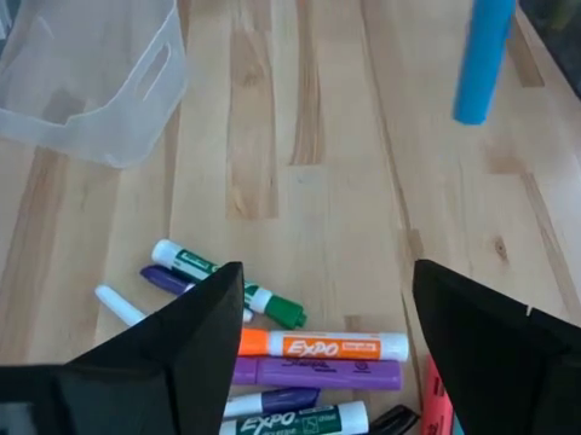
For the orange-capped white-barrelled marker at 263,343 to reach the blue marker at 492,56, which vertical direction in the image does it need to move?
up
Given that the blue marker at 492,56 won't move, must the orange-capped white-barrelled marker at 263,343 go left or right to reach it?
right
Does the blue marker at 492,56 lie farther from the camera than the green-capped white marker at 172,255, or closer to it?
closer
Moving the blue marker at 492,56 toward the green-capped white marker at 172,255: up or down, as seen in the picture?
down
